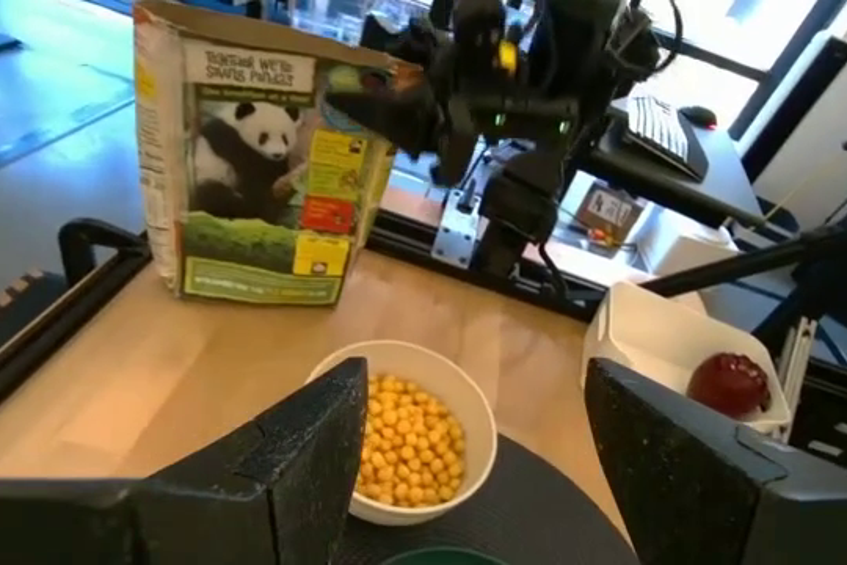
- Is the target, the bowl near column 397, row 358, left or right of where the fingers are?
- Pretty sure it's left.
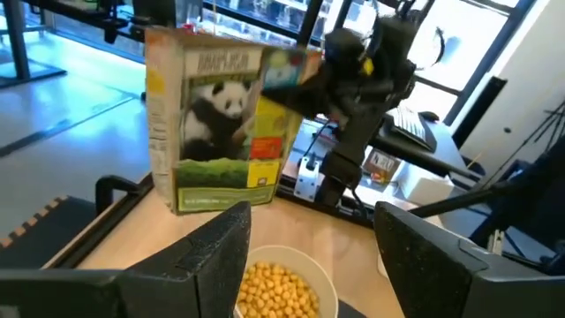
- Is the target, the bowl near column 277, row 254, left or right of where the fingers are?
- Pretty sure it's left.
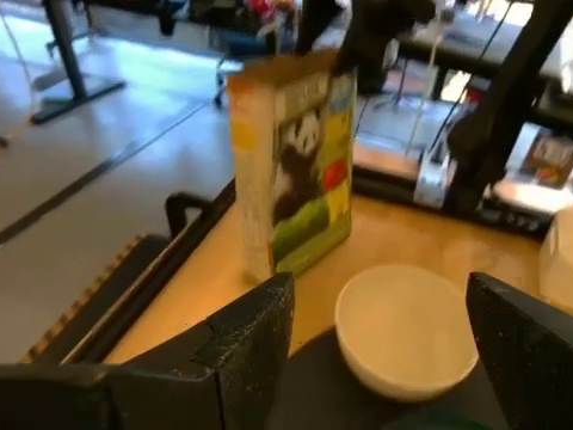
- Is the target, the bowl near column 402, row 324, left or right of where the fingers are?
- Pretty sure it's right.
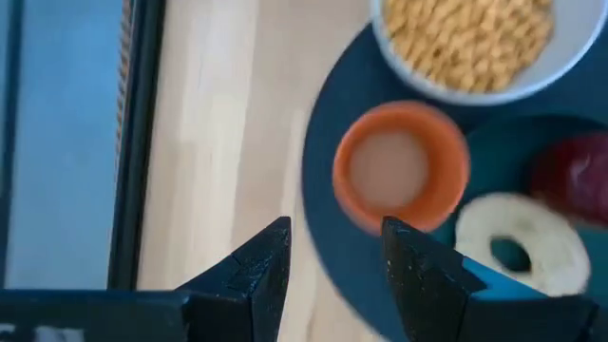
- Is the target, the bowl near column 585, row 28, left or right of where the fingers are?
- Pretty sure it's right.
